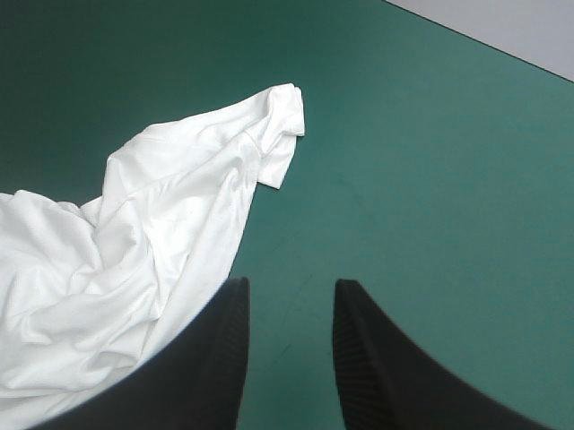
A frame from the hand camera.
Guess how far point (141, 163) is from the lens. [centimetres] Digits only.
44.5
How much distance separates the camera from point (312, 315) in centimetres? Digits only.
40.7
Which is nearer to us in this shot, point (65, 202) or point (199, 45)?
point (65, 202)
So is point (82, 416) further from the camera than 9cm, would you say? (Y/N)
N
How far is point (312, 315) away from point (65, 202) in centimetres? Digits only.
25.8
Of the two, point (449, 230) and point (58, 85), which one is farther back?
point (58, 85)
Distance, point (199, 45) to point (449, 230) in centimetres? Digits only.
35.2
